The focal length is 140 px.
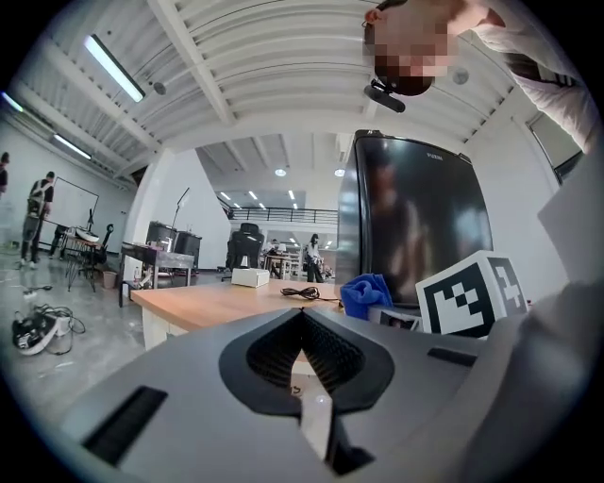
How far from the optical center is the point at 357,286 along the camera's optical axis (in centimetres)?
21.6

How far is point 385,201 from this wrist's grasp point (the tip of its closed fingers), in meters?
0.260

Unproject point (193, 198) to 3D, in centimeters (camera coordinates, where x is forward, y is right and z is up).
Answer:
(330.7, -295.5, 109.6)

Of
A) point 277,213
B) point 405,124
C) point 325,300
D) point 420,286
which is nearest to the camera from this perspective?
point 420,286

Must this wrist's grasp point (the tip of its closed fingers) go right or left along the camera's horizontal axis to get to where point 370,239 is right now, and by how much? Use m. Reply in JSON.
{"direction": "right", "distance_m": 0.124}

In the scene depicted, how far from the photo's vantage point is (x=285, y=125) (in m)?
1.637

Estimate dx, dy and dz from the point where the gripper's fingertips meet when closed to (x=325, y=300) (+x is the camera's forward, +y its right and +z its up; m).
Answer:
(0.475, 0.094, -0.216)

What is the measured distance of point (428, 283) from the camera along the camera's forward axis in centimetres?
10.4

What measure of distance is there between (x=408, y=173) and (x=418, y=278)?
0.234 m

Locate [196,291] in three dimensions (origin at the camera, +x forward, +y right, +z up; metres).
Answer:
(0.445, -0.391, -0.201)

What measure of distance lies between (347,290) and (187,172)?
4.261 metres

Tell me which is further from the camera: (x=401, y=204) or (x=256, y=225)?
(x=256, y=225)

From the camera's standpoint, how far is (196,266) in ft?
11.364

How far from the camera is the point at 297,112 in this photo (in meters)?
1.602

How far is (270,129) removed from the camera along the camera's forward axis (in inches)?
66.86

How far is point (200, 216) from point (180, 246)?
1.140 metres

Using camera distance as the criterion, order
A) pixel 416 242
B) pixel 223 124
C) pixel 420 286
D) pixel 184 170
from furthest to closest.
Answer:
pixel 184 170
pixel 223 124
pixel 416 242
pixel 420 286

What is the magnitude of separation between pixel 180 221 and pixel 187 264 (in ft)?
7.868

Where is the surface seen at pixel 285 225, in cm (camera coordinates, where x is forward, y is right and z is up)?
(508.1, -57.9, 44.8)

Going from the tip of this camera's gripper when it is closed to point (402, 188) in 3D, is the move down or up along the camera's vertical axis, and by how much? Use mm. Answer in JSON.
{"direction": "up", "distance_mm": 163}

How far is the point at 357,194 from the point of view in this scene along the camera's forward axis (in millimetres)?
335

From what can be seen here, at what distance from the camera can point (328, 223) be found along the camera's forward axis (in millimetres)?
4967

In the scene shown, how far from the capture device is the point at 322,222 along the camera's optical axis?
196.86 inches

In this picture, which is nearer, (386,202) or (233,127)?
(386,202)

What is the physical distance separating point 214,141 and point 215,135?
93 mm

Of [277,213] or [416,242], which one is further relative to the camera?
[277,213]

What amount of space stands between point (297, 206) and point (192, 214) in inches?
134.10
